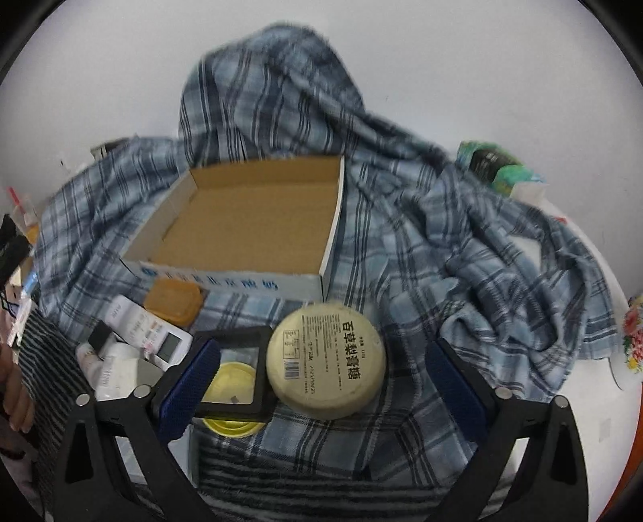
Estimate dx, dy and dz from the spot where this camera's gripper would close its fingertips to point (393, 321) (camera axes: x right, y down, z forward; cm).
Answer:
(4.7, -0.1, 2.6)

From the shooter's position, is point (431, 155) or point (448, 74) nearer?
point (431, 155)

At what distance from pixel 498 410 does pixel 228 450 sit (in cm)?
16.9

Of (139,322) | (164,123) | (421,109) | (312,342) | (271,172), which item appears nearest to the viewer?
(312,342)

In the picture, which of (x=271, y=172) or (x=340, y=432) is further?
(x=271, y=172)

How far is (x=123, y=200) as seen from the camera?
31.8 centimetres

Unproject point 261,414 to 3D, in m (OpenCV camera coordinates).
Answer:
(-0.035, 0.088, 0.126)

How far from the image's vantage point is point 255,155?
12.60 inches

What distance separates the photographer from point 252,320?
204mm

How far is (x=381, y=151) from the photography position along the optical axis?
27.3cm

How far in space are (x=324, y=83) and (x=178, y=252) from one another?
10.96 inches

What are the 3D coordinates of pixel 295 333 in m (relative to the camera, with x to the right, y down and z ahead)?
(-0.015, 0.038, 0.141)

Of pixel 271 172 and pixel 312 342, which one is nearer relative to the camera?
pixel 312 342

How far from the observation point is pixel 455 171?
0.690 ft

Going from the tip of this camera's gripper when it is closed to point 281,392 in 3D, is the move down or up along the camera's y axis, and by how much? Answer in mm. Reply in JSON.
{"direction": "down", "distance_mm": 30}

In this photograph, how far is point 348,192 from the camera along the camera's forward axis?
28.7cm

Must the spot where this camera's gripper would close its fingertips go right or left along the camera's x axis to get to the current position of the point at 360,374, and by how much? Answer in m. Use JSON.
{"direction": "right", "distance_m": 0.020}

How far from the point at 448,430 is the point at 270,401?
0.12 meters

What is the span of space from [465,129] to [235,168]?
40.7 cm

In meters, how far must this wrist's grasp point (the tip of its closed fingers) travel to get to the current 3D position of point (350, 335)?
0.02

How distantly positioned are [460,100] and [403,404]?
461 millimetres

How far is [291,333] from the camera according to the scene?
0.14 metres

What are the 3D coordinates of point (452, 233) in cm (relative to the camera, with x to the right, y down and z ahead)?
(13.6, -3.6, 22.7)

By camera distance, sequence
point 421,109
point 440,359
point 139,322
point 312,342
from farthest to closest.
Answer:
point 421,109 > point 139,322 > point 312,342 > point 440,359

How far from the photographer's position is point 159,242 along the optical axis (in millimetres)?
282

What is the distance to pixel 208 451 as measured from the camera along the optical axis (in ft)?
0.41

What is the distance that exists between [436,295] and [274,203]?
0.22m
